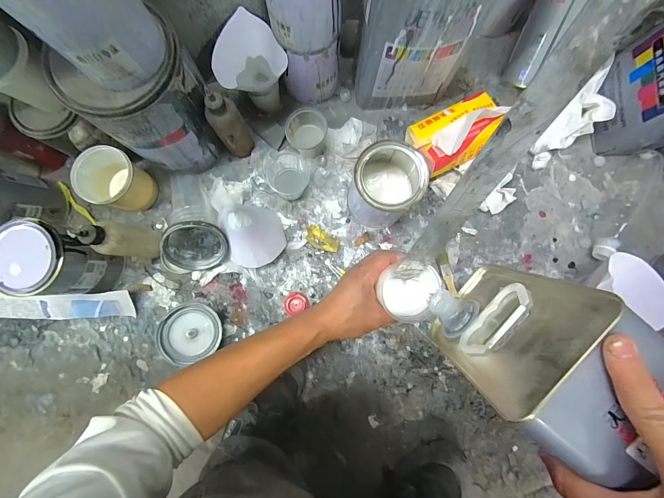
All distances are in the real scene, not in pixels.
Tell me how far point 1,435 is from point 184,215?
492 millimetres

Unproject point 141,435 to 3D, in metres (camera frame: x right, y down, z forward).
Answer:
(-0.166, 0.163, 0.262)

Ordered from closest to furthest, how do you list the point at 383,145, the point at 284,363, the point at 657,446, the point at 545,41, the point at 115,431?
the point at 657,446
the point at 115,431
the point at 284,363
the point at 383,145
the point at 545,41

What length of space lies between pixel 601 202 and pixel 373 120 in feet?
1.490

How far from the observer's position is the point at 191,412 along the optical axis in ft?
0.966

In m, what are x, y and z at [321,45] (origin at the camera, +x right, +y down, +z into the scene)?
(-0.015, -0.300, 0.443)

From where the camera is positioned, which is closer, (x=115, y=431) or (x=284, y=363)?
(x=115, y=431)

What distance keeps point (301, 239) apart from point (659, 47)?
0.628 m

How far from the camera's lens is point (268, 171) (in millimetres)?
552

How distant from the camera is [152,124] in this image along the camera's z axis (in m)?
0.392

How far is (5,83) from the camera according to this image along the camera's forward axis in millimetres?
358

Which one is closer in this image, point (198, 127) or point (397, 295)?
point (397, 295)

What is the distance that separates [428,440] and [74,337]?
64.0cm

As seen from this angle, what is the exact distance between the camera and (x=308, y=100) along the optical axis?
0.563 metres

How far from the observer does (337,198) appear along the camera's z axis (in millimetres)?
558

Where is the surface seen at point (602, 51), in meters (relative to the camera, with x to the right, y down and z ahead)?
(0.137, -0.100, 0.152)

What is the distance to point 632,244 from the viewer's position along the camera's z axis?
0.555 meters

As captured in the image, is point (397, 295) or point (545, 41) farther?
point (545, 41)

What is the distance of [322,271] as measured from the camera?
21.39 inches

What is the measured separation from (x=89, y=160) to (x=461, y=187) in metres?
0.555

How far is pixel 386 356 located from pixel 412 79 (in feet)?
1.520

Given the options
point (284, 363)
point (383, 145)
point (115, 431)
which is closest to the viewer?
point (115, 431)

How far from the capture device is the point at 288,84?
536 millimetres
